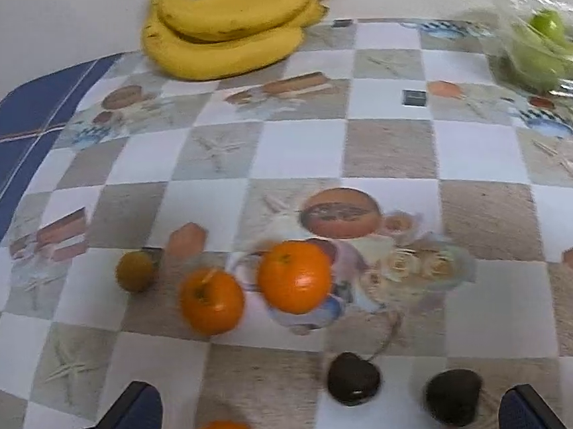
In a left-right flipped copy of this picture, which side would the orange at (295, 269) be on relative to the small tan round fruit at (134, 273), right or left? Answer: Left
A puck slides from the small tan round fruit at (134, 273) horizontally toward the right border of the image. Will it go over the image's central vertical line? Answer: Yes
